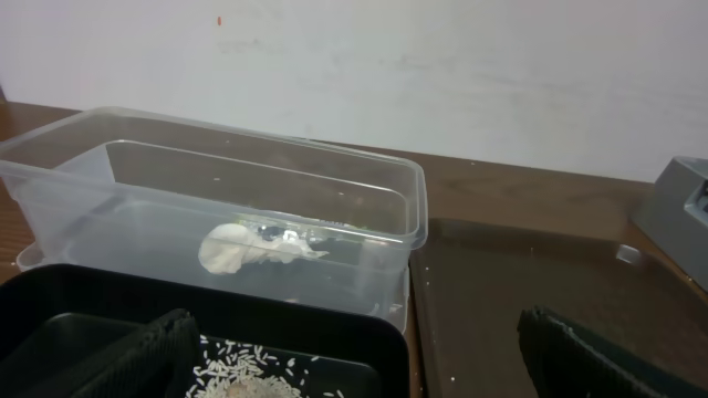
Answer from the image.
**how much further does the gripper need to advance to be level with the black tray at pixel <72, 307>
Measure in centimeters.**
13.2 cm

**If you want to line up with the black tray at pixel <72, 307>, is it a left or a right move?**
left

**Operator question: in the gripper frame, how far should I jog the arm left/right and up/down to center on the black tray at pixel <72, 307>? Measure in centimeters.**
left: 21.3 cm, down: 11.8 cm

